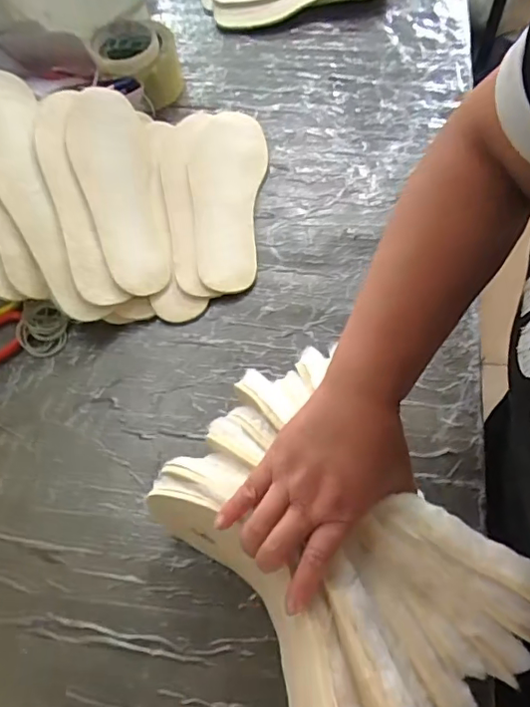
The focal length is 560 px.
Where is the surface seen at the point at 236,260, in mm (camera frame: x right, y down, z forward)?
(-31, -103, 618)

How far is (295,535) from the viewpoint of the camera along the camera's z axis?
1.237 ft

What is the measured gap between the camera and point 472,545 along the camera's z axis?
15.03 inches

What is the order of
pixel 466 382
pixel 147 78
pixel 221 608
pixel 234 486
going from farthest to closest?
1. pixel 147 78
2. pixel 466 382
3. pixel 221 608
4. pixel 234 486

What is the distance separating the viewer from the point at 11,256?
546mm

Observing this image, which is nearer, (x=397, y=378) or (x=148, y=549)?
(x=397, y=378)

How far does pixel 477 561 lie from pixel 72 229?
477 mm

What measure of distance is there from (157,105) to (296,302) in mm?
336

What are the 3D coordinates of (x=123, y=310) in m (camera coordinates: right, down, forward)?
(-0.148, -0.045, 0.580)

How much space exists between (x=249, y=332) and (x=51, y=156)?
279mm

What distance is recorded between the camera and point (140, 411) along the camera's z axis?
1.812 feet

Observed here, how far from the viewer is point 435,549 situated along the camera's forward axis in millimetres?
385

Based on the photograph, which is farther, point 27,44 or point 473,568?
point 27,44

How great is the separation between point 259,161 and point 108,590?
0.506 metres

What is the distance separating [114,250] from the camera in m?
0.582

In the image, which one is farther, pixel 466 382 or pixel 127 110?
pixel 127 110

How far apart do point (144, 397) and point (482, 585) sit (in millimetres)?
343

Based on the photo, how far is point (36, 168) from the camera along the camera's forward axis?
0.578 m

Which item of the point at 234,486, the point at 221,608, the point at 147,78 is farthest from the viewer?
the point at 147,78

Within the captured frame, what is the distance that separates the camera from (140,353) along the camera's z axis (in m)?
0.581

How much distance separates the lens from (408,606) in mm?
390

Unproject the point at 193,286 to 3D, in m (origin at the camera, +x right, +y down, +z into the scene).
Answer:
(-0.076, -0.072, 0.594)

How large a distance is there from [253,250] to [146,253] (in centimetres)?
12.0
